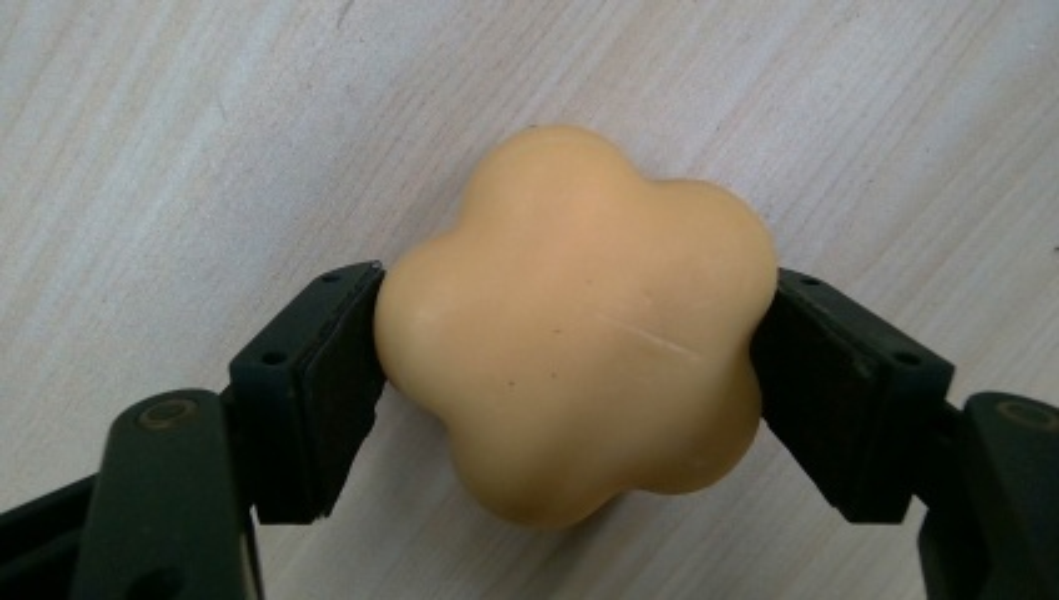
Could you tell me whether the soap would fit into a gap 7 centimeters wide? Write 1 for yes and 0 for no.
1
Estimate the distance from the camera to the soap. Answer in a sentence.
The image puts the soap at a depth of 7.7 centimeters.
